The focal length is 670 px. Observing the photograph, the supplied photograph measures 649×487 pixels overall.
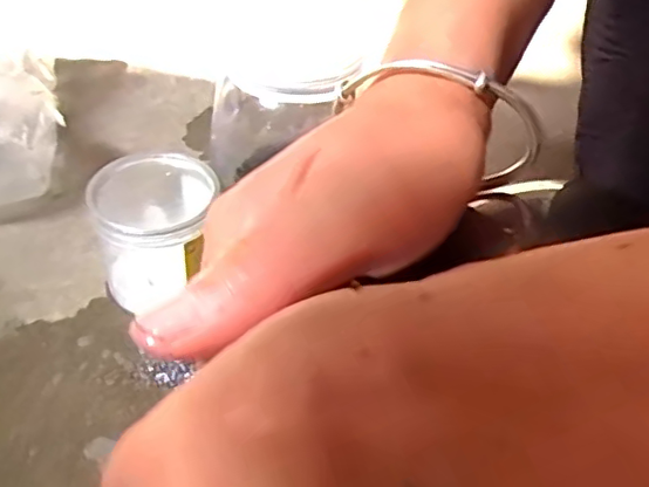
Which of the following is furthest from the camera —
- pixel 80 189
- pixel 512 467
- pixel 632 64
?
pixel 80 189

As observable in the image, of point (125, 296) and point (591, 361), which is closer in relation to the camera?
point (591, 361)

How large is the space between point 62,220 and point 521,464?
1.717ft

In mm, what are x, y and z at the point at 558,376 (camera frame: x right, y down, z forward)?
(28, 16, 80)

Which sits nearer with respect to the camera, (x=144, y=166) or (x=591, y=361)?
(x=591, y=361)

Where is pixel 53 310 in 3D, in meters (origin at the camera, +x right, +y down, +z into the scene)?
(-0.191, 0.048, 0.471)

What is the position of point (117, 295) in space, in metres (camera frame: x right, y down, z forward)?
(-0.147, 0.037, 0.476)

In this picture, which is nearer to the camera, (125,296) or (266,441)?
(266,441)

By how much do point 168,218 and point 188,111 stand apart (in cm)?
21.0

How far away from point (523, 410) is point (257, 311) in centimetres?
7.3

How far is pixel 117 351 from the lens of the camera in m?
0.45

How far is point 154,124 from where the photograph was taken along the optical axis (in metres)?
0.65

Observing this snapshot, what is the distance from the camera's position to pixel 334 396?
0.270 ft

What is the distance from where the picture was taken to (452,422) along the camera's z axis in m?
0.08

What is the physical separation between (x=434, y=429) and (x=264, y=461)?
2.1 cm

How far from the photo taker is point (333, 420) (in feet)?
0.27

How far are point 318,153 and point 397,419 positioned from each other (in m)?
0.09

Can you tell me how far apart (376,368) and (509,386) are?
0.02m

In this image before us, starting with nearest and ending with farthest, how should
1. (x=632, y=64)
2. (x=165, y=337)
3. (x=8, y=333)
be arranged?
(x=165, y=337) → (x=632, y=64) → (x=8, y=333)

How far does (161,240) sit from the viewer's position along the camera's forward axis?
1.374 feet

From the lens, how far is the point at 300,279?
0.14m

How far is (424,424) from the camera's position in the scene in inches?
3.10

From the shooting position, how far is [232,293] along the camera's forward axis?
141mm
